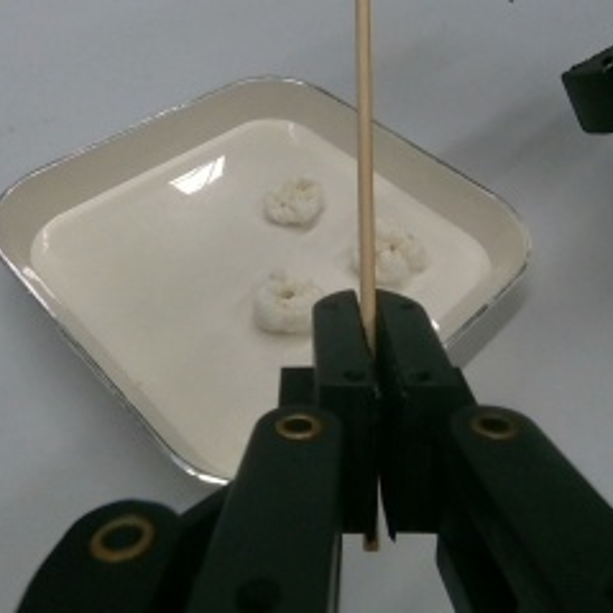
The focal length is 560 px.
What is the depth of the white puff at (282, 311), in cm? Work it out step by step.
Real size ≈ 1.9 cm
Edge pixels: (276, 333), (293, 280)
Size in pixels = sqrt((293 - 276)^2 + (333 - 280)^2) = 56 px
Depth = focal length * real size / size in pixels = 560 * 1.9 / 56 = 19.0 cm
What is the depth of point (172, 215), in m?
0.22
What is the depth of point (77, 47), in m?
0.29
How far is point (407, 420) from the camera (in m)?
0.07
